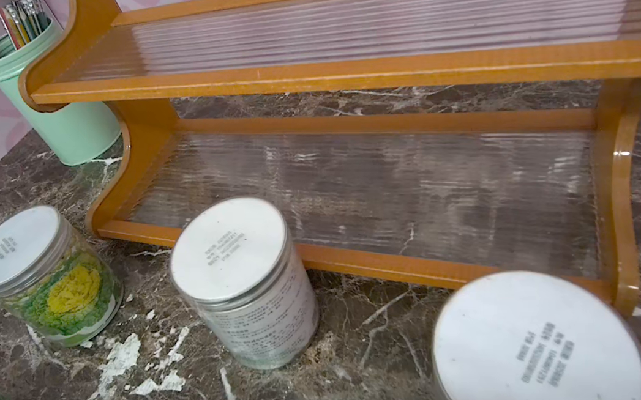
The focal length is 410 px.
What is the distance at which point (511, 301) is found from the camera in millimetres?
206

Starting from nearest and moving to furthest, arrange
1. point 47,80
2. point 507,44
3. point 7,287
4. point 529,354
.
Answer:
point 529,354, point 507,44, point 7,287, point 47,80

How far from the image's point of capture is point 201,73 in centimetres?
31.9

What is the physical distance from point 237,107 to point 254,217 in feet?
1.116

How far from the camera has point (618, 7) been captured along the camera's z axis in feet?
0.812

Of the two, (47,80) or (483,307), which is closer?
(483,307)

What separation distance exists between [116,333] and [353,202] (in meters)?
0.258

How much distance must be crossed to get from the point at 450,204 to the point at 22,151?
0.687 metres

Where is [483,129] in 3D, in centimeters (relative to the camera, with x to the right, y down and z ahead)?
(16.0, -6.2, 42.4)

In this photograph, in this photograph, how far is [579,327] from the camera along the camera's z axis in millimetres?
191

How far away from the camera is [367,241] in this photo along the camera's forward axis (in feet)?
1.221

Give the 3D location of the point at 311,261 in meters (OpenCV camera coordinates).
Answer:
(-0.008, 0.051, 0.350)

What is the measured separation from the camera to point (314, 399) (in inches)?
11.58

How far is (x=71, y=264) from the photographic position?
1.129 ft

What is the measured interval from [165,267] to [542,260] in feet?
1.134

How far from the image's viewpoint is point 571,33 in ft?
0.791

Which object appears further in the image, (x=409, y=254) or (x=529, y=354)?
(x=409, y=254)

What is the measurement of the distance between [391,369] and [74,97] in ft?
1.121

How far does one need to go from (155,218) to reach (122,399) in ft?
0.621

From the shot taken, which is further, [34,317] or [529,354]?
[34,317]

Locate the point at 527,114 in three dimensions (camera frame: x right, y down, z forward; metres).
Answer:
(0.195, -0.074, 0.409)

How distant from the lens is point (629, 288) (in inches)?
10.24

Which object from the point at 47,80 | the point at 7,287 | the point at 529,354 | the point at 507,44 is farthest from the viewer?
the point at 47,80
